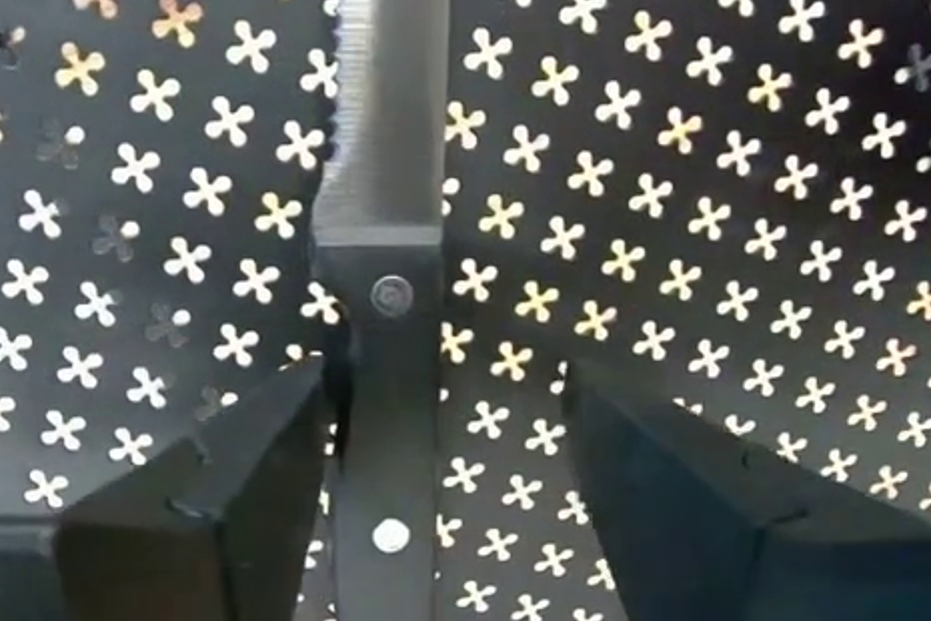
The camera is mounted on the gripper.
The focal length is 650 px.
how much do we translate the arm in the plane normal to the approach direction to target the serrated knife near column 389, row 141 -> left by 1.0 centimetres and up by 4.3 centimetres
